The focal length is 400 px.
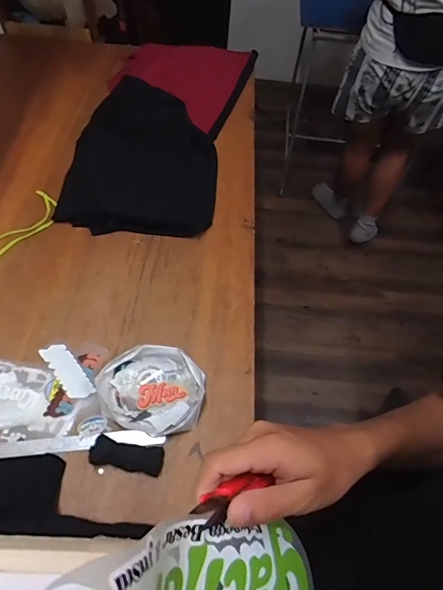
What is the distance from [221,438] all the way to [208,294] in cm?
31.9

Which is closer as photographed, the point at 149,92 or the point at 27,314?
the point at 27,314

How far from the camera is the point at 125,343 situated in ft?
2.791

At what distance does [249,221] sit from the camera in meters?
1.025

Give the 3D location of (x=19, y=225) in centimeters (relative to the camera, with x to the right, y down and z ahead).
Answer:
(-50.0, -17.4, 97.5)

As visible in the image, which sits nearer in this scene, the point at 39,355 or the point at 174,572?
the point at 174,572

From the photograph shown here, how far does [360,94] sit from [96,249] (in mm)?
1148

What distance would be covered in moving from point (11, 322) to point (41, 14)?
3.789ft

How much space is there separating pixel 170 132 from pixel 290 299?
1.013m

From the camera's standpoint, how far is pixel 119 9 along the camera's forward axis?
137.7 centimetres

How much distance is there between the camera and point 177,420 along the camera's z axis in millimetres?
761

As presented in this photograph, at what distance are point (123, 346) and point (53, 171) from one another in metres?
0.553

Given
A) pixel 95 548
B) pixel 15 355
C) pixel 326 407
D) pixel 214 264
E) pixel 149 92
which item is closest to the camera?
pixel 95 548

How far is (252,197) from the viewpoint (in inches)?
41.76

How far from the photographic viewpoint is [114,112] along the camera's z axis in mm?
1037

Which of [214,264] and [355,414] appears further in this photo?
[355,414]

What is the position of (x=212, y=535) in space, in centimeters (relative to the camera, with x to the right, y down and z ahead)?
(-0.6, 15.1, 25.5)

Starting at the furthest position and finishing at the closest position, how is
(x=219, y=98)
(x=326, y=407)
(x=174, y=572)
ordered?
(x=326, y=407)
(x=219, y=98)
(x=174, y=572)

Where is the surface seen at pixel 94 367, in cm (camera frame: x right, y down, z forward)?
(-26.0, 14.8, 82.0)

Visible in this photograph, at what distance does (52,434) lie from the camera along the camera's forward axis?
2.458 feet

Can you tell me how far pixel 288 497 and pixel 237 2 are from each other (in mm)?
2806

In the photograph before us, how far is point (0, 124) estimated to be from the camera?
1171 mm

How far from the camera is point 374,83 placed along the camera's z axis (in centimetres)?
136.9
